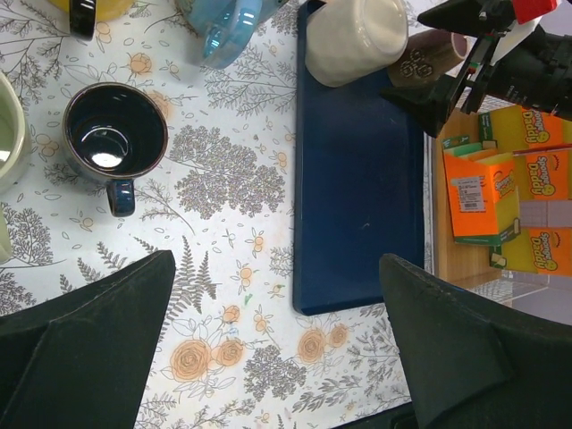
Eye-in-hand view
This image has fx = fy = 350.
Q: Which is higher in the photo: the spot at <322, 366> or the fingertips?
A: The fingertips
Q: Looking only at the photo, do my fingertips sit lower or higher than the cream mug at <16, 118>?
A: Lower
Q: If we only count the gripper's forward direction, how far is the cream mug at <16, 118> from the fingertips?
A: 83 mm
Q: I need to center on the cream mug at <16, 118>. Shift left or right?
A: Left
